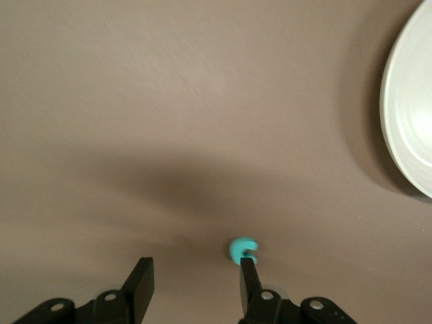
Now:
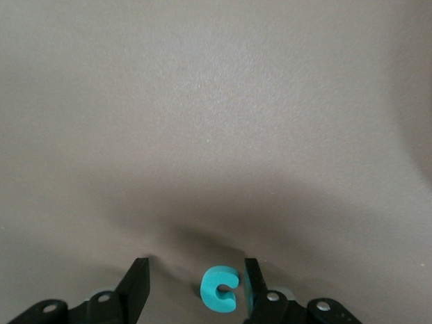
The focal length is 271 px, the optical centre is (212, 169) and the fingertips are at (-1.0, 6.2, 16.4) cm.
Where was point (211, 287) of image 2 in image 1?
[238, 252]
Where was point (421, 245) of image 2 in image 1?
[358, 205]
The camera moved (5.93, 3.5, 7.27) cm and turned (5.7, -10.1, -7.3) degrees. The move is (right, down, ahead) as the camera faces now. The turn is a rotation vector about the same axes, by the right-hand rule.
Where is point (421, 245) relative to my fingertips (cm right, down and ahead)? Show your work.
In image 1: (358, 205)
Lens distortion: small, but there's too little parallax to triangulate reliably
Estimated depth ~ 14.8 cm
Right of the camera ~ 11.6 cm
Down from the camera ~ 4.2 cm
From the fingertips = (right, down, depth) - fingertips = (11.6, 4.2, 14.8) - (-1.0, 6.2, 16.4) = (12.6, -2.0, -1.6) cm
Between the fingers? no
